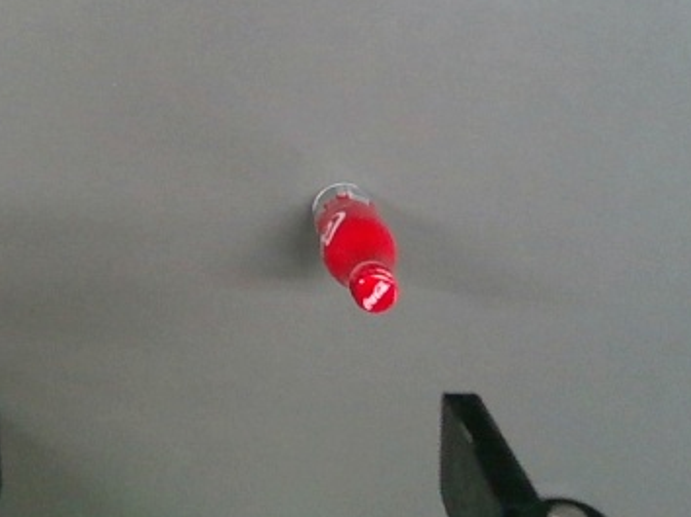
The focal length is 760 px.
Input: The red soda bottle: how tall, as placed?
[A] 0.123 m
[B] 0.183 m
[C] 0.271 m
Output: B
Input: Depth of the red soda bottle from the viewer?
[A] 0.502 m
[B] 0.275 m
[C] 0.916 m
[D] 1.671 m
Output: A
